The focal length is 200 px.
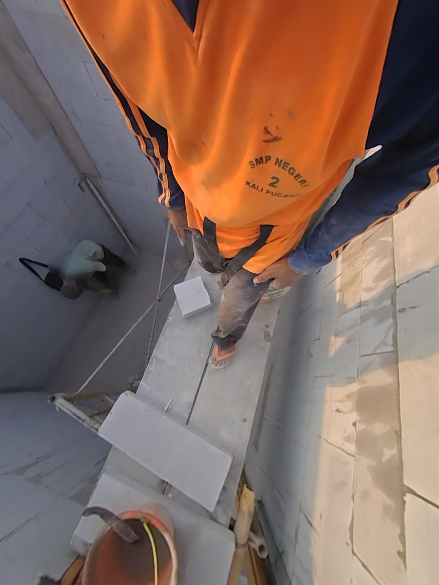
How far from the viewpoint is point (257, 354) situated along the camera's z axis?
1190 millimetres

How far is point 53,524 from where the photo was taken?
1064 mm

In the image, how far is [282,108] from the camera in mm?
156

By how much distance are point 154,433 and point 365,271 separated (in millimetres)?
1323

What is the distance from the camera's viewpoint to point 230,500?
0.93m

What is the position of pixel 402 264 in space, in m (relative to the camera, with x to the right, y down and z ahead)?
(0.707, -0.110, 0.790)

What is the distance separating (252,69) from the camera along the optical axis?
0.14 m

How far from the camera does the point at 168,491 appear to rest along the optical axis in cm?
94.8

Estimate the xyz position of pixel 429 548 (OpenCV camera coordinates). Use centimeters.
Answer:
(47.4, 57.8, 46.1)

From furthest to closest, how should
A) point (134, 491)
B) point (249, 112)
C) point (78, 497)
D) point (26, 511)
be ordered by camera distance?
point (78, 497) → point (26, 511) → point (134, 491) → point (249, 112)

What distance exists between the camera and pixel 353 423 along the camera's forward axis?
0.80 m

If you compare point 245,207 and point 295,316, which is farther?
point 295,316

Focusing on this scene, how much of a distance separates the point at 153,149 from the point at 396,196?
0.45 metres

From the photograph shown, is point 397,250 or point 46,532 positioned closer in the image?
point 397,250

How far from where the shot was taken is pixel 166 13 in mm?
135

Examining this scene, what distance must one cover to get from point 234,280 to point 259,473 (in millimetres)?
2270

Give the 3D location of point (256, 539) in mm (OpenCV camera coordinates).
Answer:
(168, 1114, 919)

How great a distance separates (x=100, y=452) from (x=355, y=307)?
2.21 m

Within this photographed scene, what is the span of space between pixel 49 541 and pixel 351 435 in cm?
152.6

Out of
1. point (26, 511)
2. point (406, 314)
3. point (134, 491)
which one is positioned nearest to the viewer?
point (406, 314)

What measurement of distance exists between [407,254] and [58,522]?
2.10 m

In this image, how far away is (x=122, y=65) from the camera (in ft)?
0.64

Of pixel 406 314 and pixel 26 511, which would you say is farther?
pixel 26 511
